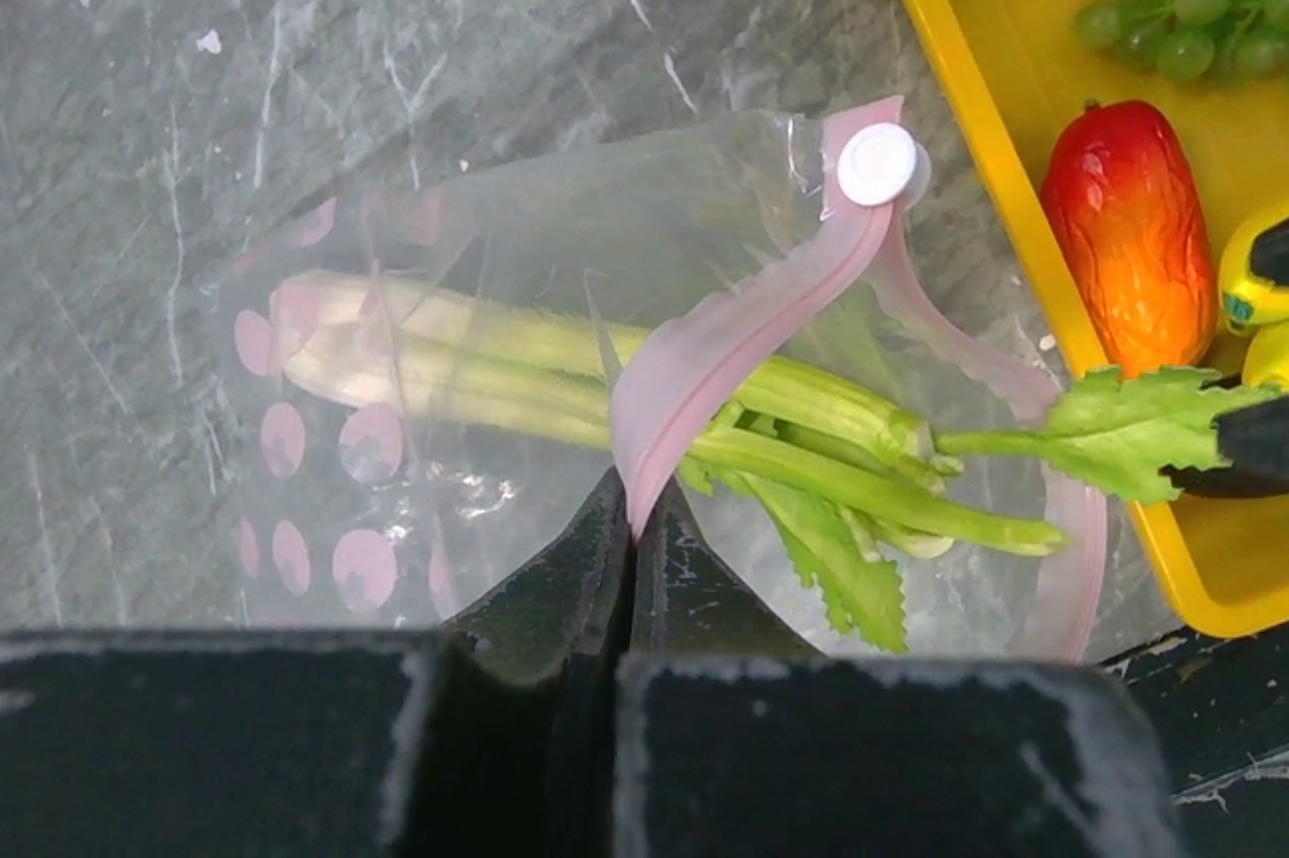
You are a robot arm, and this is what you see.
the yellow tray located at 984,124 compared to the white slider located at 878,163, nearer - the white slider
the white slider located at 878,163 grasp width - 0.017 metres
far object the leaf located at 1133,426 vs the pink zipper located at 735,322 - the leaf
